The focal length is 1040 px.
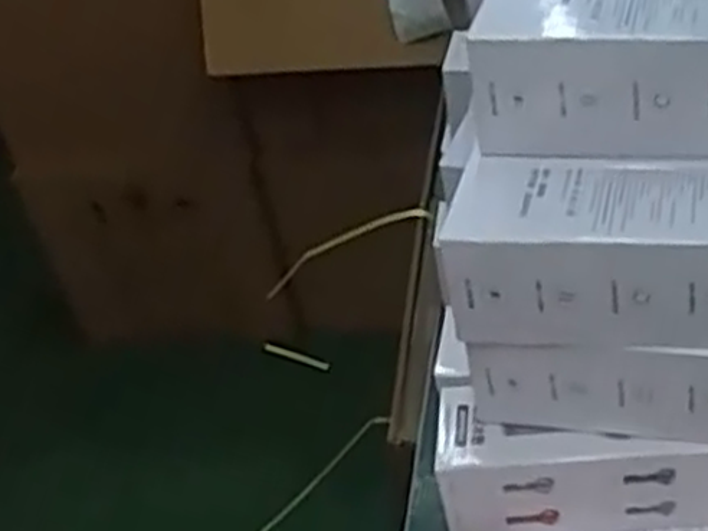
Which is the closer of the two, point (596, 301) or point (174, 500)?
point (596, 301)

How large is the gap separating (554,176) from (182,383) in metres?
1.654

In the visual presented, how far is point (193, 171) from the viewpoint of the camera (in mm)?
2040

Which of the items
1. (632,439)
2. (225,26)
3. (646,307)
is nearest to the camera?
(646,307)

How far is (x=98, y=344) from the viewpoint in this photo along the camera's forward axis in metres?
2.283

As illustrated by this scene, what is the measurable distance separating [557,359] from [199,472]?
4.587ft

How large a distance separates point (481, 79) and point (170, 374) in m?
1.691

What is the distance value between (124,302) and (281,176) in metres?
0.422

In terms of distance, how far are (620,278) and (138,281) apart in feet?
5.602

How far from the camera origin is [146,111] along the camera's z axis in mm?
2006

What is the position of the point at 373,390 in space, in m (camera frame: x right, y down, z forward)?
(0.038, 0.242, 2.016)

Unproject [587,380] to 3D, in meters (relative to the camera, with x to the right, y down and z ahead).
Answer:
(0.131, 0.064, 0.571)

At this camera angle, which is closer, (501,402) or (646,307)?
(646,307)

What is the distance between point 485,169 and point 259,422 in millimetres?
1524

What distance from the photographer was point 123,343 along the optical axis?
2.251m

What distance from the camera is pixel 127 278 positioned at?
214.0 cm

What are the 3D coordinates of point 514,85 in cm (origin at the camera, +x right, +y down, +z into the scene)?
(8.5, -9.5, 55.2)

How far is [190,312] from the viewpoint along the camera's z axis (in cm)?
213.5

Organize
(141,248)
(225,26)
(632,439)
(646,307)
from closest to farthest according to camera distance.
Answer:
(646,307) → (632,439) → (225,26) → (141,248)

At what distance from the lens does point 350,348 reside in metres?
2.045

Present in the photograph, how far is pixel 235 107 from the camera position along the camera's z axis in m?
1.983

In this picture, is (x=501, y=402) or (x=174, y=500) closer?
(x=501, y=402)

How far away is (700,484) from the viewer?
0.575 metres
